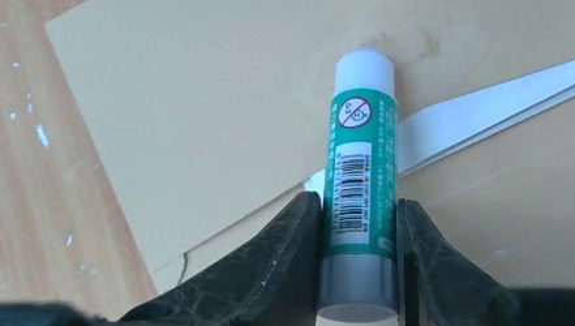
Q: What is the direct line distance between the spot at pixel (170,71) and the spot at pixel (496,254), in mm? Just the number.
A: 124
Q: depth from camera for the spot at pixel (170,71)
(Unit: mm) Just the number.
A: 197
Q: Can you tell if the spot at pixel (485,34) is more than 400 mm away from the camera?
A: nope
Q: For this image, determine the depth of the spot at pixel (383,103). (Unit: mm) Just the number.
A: 152
